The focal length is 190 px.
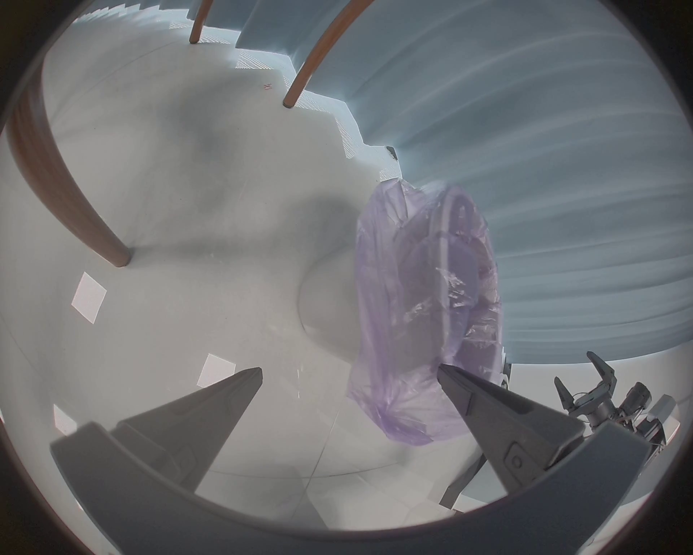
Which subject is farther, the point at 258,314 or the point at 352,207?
the point at 352,207

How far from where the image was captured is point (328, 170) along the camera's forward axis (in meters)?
0.352

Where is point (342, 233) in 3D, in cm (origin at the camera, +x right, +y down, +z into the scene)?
(-0.9, -8.7, 36.0)

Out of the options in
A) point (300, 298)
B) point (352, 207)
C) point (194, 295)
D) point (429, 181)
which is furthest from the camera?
point (429, 181)

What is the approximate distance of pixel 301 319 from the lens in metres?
0.289

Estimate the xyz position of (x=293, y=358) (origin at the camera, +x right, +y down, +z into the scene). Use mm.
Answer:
(-83, 127, 275)

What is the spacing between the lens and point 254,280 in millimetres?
251

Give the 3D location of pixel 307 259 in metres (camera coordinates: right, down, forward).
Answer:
(-0.066, -0.032, 0.308)

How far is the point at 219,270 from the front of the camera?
22.1cm

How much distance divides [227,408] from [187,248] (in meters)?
0.227

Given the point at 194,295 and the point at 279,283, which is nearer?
the point at 194,295

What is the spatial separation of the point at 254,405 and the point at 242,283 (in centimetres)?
18.4

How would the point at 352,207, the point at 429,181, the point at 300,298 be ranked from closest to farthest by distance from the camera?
the point at 300,298, the point at 352,207, the point at 429,181

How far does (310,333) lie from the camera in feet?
0.960

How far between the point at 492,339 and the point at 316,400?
0.293 metres

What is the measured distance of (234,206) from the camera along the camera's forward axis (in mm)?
237

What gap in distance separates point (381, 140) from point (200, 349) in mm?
569

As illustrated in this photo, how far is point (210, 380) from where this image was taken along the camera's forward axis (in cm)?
19.4

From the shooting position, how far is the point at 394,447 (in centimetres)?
39.7

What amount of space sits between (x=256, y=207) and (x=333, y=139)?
0.265 meters

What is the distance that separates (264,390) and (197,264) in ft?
0.663

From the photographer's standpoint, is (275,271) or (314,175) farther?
(314,175)

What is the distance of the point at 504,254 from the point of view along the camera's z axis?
544 millimetres
